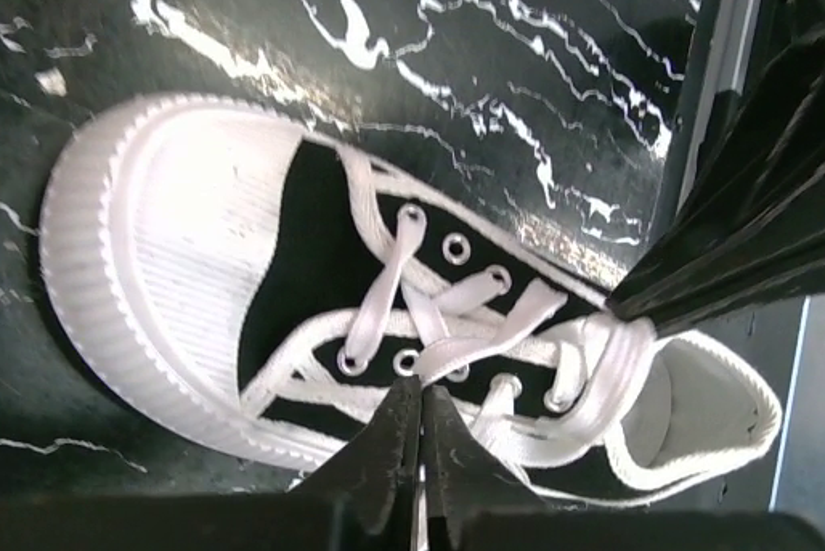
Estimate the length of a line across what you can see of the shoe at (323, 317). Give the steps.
True span ≈ 21.3 cm
Endpoints: (47, 192), (690, 484)
Apparent span = √((690 − 47)² + (484 − 192)²) = 706 px
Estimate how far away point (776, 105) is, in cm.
15.4
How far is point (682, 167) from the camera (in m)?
0.341
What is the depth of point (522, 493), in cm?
8.4
